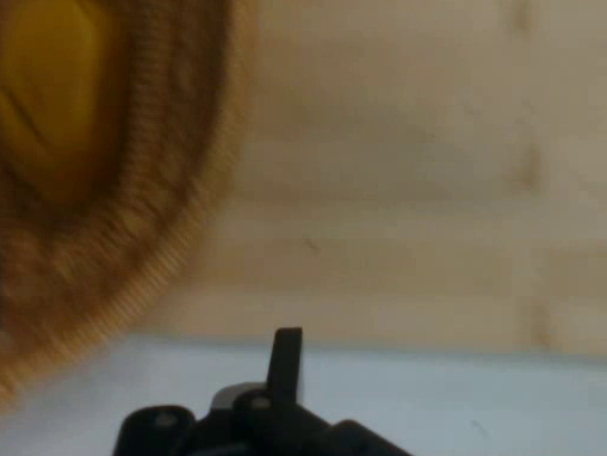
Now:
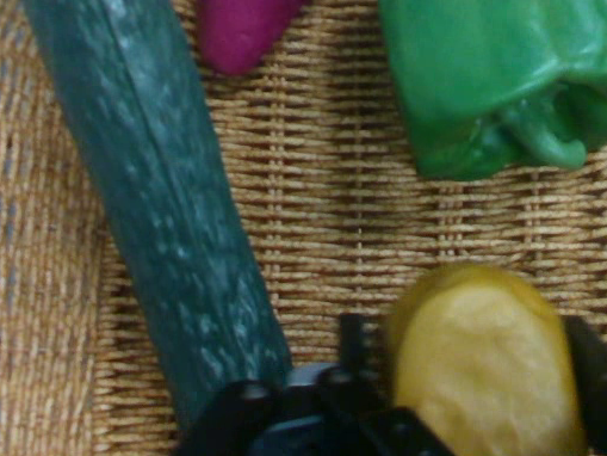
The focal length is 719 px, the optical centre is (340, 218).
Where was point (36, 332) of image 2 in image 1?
out of view
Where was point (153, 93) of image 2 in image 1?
out of view
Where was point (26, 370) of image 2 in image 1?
out of view
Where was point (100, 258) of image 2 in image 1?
out of view
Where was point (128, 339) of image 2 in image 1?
out of view
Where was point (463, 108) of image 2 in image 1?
out of view
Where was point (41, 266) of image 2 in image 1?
out of view
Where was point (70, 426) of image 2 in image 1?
out of view
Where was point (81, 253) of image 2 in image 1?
out of view
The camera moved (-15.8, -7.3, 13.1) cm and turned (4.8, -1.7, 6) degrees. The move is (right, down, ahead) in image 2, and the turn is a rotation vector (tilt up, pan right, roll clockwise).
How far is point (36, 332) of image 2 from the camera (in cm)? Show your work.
In image 1: out of view, so can't triangulate
Depth by eye ≈ 24.0 cm
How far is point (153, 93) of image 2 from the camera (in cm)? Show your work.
In image 1: out of view, so can't triangulate
Depth by eye ≈ 19.1 cm
